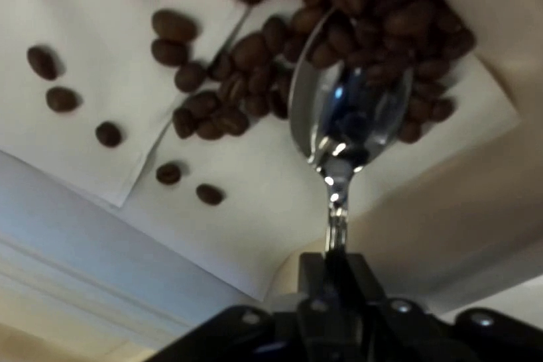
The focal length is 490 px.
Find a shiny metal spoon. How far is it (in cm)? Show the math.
Position in the image: (345, 115)
Edges: (290, 113), (380, 153)
Size in the image = sqrt((380 - 290)**2 + (153 - 113)**2) = 98 px
Real size ~ 3.2 cm
Depth = focal length * real size / size in the image = 490 * 3.2 / 98 = 16.0 cm
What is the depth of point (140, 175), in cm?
18.2
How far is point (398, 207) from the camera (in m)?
0.180
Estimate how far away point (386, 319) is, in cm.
12.1
